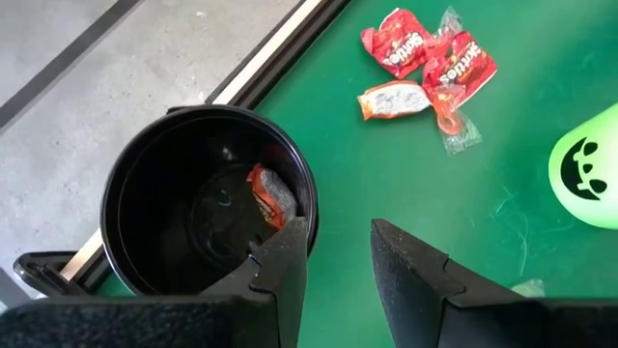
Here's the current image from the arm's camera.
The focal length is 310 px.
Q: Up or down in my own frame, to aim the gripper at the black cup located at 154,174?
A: Down
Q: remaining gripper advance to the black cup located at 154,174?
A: 0.141 m
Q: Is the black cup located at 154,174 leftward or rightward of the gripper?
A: Left
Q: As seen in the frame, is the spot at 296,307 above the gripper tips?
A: No
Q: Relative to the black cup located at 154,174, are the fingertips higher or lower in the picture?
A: Lower
